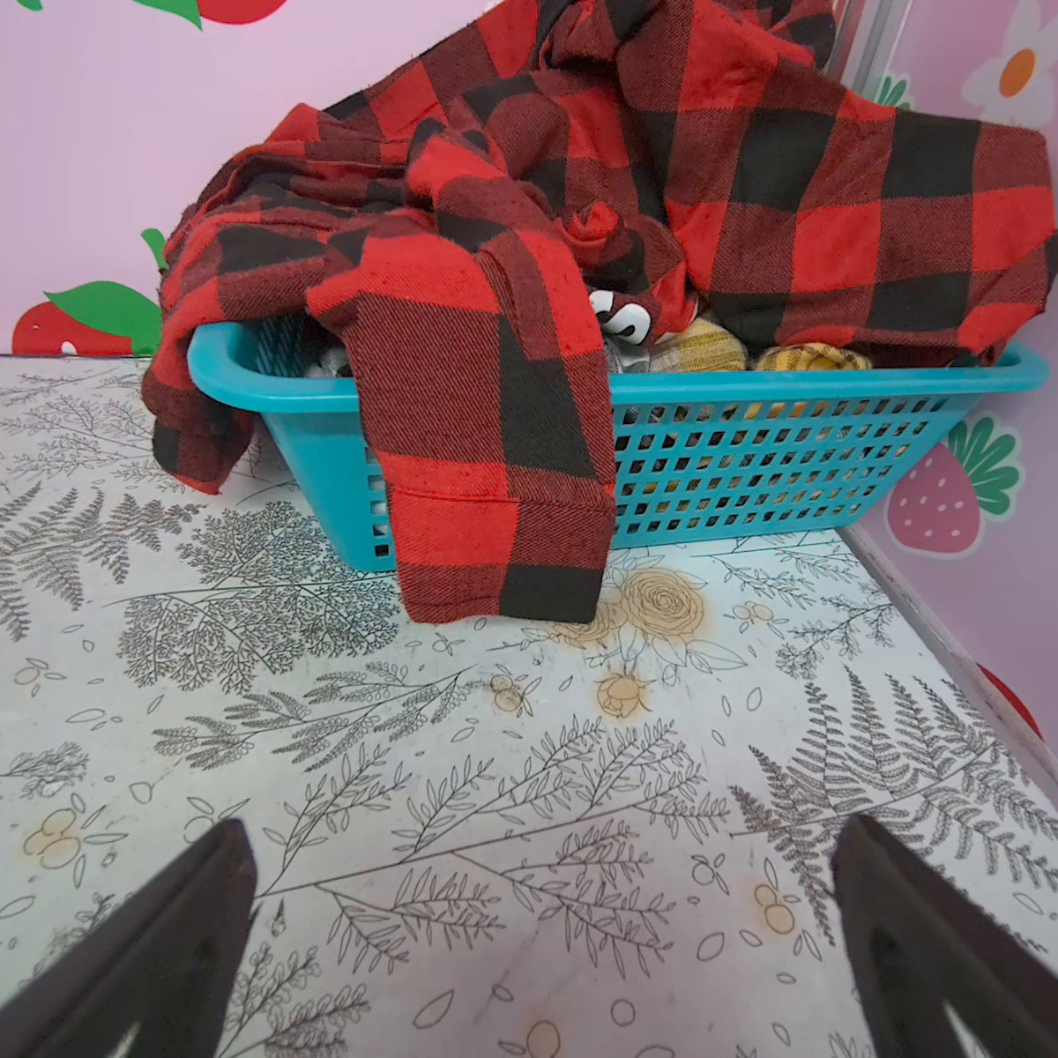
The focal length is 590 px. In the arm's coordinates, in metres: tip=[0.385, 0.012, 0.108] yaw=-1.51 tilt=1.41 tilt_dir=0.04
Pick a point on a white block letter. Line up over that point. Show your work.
White block letter: pixel (622, 314)
Going straight down, the gripper lands at: (499, 1056)
Offset right in the picture ≈ 0.039 m
Offset up in the picture ≈ 0.233 m
Picture right, in the arm's axes = (cos(yaw), sin(yaw)) = (cos(-1.51), sin(-1.51)) = (0.061, -0.998)
Picture up, in the arm's axes = (-sin(yaw), cos(yaw)) = (0.998, 0.061)
Move = offset right * picture right + offset up * picture up = 0.039 * (0.061, -0.998) + 0.233 * (0.998, 0.061) = (0.235, -0.025) m
Target = tip + move = (0.385, 0.012) + (0.235, -0.025) = (0.620, -0.013) m
Length of the move = sqrt(0.235^2 + (-0.025)^2) = 0.236 m
Lined up already (within 0.02 m)? 0.236 >= 0.02, so no
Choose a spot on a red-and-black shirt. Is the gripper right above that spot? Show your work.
Red-and-black shirt: pixel (760, 185)
Going straight down, the gripper lands at: (499, 1056)
Offset right in the picture ≈ 0.102 m
Offset up in the picture ≈ 0.272 m
Picture right, in the arm's axes = (cos(yaw), sin(yaw)) = (cos(-1.51), sin(-1.51)) = (0.061, -0.998)
Picture up, in the arm's axes = (-sin(yaw), cos(yaw)) = (0.998, 0.061)
Move = offset right * picture right + offset up * picture up = 0.102 * (0.061, -0.998) + 0.272 * (0.998, 0.061) = (0.278, -0.085) m
Target = tip + move = (0.385, 0.012) + (0.278, -0.085) = (0.663, -0.073) m
Length of the move = sqrt(0.278^2 + (-0.085)^2) = 0.291 m
Lined up (within 0.02 m)? 0.291 >= 0.02, so no
